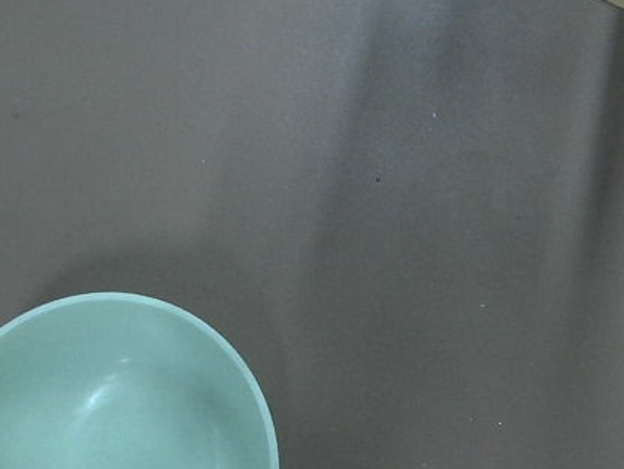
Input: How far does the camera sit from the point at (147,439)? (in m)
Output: 0.309 metres
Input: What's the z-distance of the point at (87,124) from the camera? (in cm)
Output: 34.4 centimetres
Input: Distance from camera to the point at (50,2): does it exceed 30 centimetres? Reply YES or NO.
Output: YES
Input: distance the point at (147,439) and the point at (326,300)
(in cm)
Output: 10.1 centimetres
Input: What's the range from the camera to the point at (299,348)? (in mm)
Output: 320 millimetres
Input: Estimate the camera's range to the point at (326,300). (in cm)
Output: 32.4 centimetres
